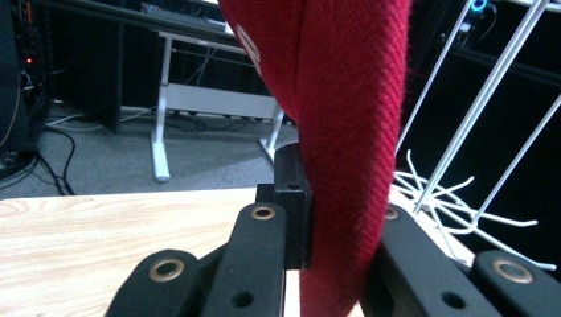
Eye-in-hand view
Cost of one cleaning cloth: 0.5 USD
1. Could you work out the distance between the red fabric at (351, 132) and pixel (245, 124)?
228.6 cm
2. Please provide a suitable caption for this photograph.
A robotic gripper holds a piece of red fabric above a light wood-grain surface.
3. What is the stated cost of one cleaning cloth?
0.5 USD
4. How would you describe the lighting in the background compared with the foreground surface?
The background is largely dark, whereas the foreground surface is brightly lit.
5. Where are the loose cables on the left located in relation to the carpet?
The loose cables are lying on the carpet.
